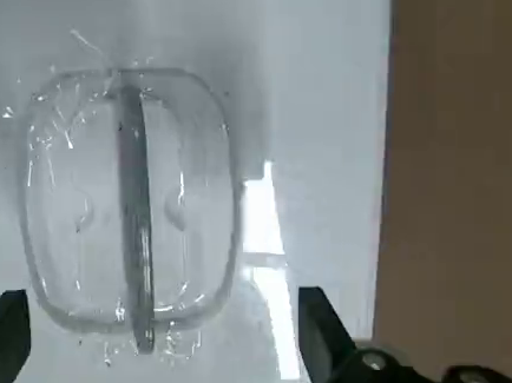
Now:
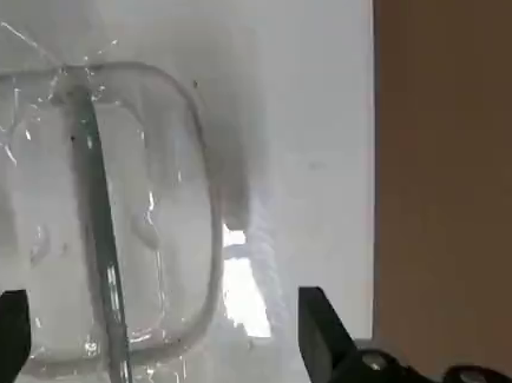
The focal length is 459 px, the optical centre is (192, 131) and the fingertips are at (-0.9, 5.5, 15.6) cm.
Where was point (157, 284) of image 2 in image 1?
[182, 261]
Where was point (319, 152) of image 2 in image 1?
[328, 157]
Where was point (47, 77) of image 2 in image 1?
[104, 77]
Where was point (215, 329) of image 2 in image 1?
[229, 307]
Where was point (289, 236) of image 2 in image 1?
[297, 229]
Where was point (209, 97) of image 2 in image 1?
[237, 103]
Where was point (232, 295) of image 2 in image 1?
[247, 278]
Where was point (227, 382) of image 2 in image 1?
[236, 356]
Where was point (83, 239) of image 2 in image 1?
[122, 216]
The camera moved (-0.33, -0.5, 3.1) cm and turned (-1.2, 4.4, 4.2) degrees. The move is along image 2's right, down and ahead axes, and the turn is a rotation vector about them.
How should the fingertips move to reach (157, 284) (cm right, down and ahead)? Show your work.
Same point in image 1: (182, 261)
Lens distortion: small
With the camera's turn undone = (182, 261) rotated by (1.2, -4.4, -4.2) degrees = (156, 253)
Parallax in y = 253 - 284 = -31 px
Pixels from centre = 253 - 131 = 122 px
Depth = (focal length × move down - pixels from centre × move ahead) / parallax = (459 × (-0.5) - 122 × 3.1) / (-31) = (-229.5 - 378.2) / (-31) = -607.7 / (-31) = 19.6 cm
Right of the camera = (x - centre x) × depth / focal length = (157 - 192) × 19.6 / 459 = -1.5 cm
Down from the camera = (y - centre y) × depth / focal length = (284 - 131) × 19.6 / 459 = 6.5 cm
Offset = (right, down, depth) - fingertips = (-1.5, 6.5, 19.6) - (-0.9, 5.5, 15.6) = (-0.6, 1.0, 4.0) cm
Would closing now pinch that exact spot? no
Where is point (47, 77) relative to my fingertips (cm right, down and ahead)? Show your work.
Same point in image 1: (104, 77)
Lens distortion: small
With the camera's turn undone = (104, 77) rotated by (1.2, -4.4, -4.2) degrees = (62, 74)
Parallax in x = 62 - 47 = 15 px
Pixels from centre = 62 - 192 = -130 px
Depth = (focal length × move right - pixels from centre × move ahead) / parallax = (459 × (-0.33) - (-130) × 3.1) / 15 = (-151.47 - (-403)) / 15 = 251.53 / 15 = 16.8 cm
Right of the camera = (x - centre x) × depth / focal length = (47 - 192) × 16.8 / 459 = -5.3 cm
Down from the camera = (y - centre y) × depth / focal length = (77 - 131) × 16.8 / 459 = -2.0 cm
Offset = (right, down, depth) - fingertips = (-5.3, -2.0, 16.8) - (-0.9, 5.5, 15.6) = (-4.4, -7.5, 1.2) cm
Would closing now pinch that exact spot? no
